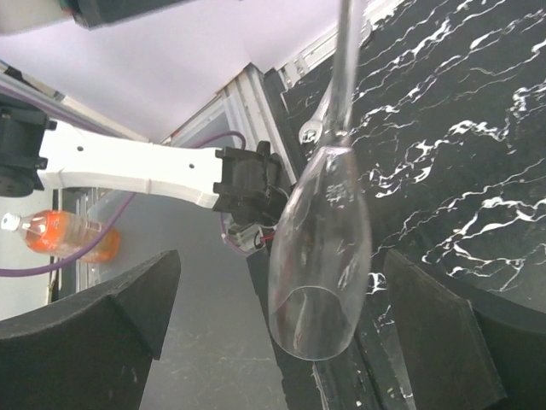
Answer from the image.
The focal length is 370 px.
Q: The surface at 162,108 vs the surface at 383,82: is the first one farther from the camera?
A: Yes
Q: Calculate the distance from the surface at 174,163 to the surface at 522,295. Use a full sentence.
A: A straight line from the surface at 174,163 to the surface at 522,295 would be 0.406 m long.
Q: What is the distance between the camera and the surface at 174,163? Use a full sentence.
A: The estimated depth of the surface at 174,163 from the camera is 0.442 m.
